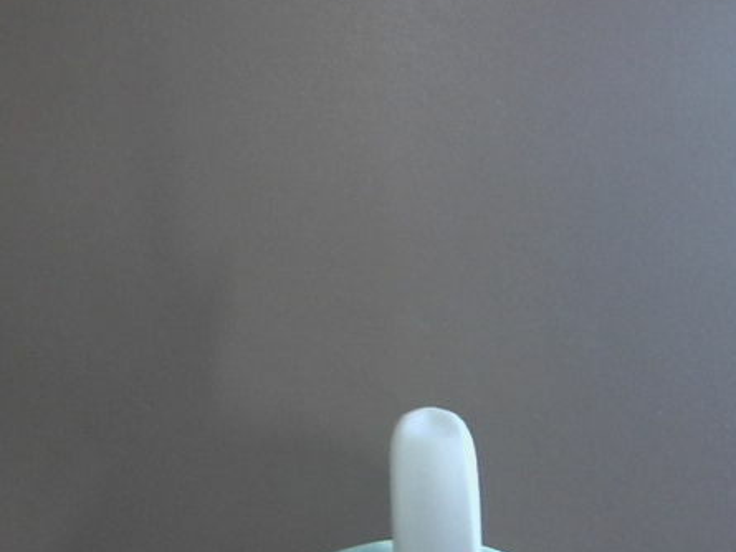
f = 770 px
Depth to the spot at column 109, row 296, please. Measure in inches. Just the number.
Answer: 9.4
how far between the spot at column 346, row 218 and the spot at column 392, row 266
Measure in inches. Just the number.
Answer: 0.9
Find the depth of the spot at column 346, row 218. Measure in inches. Just the number.
Answer: 10.3
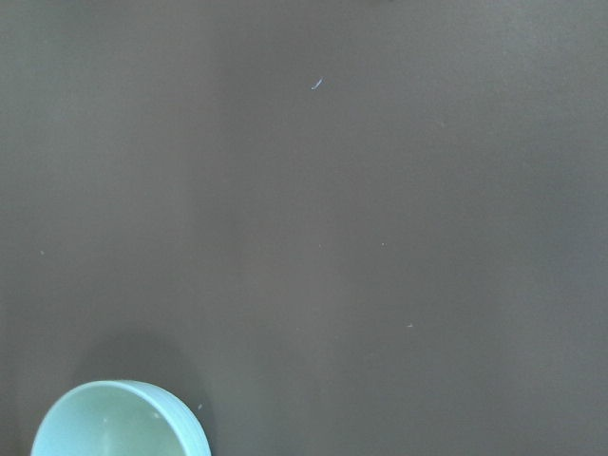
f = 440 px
Depth to the spot at column 491, row 283, please. Measure in inches. Just the number.
Answer: 10.9
how far between the spot at column 526, row 375 and the spot at column 491, row 283
Measure in inches. Just the number.
Answer: 2.3
Find the depth of the spot at column 119, row 81. Measure in inches. Just the number.
Answer: 15.1
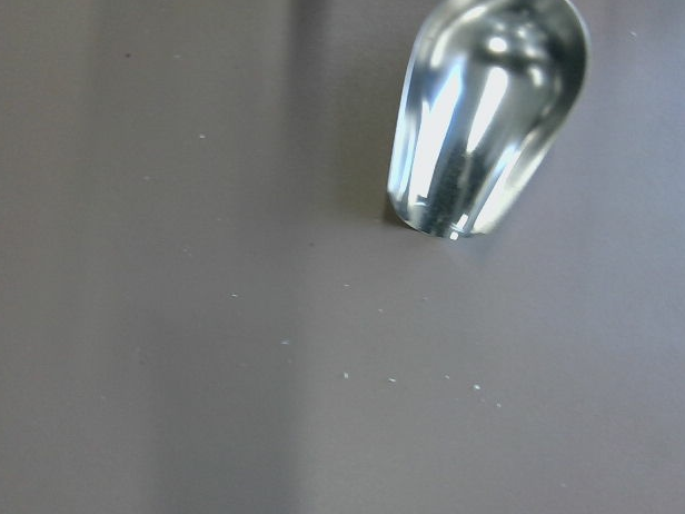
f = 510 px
Depth to the spot at column 270, row 55, please. Measure in inches. Just the number.
Answer: 12.9
how far between the spot at column 31, row 445 and the spot at column 5, row 475
Measure in inches. Just the number.
Answer: 1.0
Find the depth of the spot at column 663, row 152. Measure in inches. Just the number.
Answer: 13.1
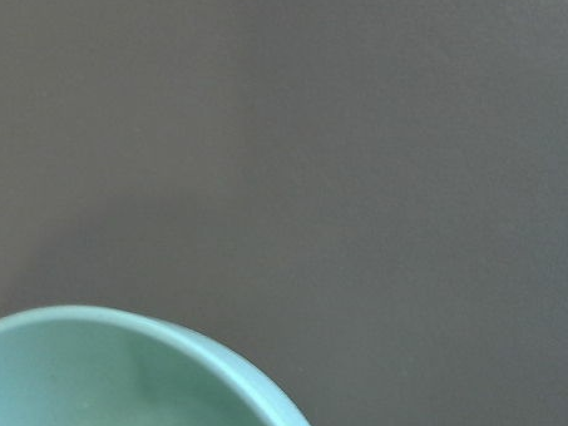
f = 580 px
Depth to the spot at column 35, row 60, please. Measure in inches. Just the number.
Answer: 8.5
how far between the spot at column 9, row 273 and the spot at column 35, row 60
Measure in inches. Just the number.
Answer: 3.1
Find the depth of the spot at column 527, row 48. Measure in inches. Just the number.
Answer: 7.1
